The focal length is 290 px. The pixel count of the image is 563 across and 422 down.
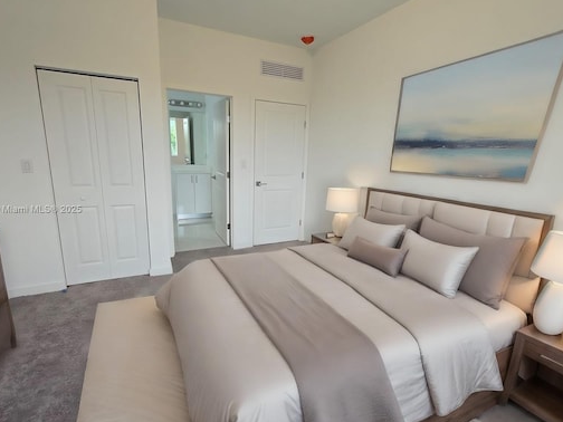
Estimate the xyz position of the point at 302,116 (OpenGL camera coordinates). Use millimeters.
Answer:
(318, 1368, -4130)

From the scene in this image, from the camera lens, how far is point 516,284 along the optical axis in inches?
68.1

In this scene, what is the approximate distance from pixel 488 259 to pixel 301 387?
1412 mm

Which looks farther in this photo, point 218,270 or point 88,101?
point 88,101

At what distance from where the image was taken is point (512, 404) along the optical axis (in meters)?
1.64

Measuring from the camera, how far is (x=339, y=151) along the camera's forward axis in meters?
3.58

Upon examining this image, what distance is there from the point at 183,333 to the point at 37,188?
89.2 inches

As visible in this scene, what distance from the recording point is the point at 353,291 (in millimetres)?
1711

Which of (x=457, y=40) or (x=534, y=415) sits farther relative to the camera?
(x=457, y=40)

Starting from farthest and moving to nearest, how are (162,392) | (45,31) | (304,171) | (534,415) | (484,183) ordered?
1. (304,171)
2. (45,31)
3. (484,183)
4. (534,415)
5. (162,392)

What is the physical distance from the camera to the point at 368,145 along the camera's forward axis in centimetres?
310

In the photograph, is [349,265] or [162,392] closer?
[162,392]

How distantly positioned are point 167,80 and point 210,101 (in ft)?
5.73

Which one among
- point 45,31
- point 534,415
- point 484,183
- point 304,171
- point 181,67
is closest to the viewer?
point 534,415

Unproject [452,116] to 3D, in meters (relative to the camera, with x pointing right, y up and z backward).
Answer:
(1.39, 0.76, -2.24)

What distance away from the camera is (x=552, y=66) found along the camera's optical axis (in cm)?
165

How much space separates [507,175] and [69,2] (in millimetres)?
3760

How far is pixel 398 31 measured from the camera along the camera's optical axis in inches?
105

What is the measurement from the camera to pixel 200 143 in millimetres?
6042

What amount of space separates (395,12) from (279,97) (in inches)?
67.4

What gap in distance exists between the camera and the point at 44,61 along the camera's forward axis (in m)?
2.57

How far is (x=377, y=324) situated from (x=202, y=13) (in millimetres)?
3394

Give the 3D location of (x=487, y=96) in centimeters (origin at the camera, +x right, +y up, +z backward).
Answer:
(150, 83, -200)
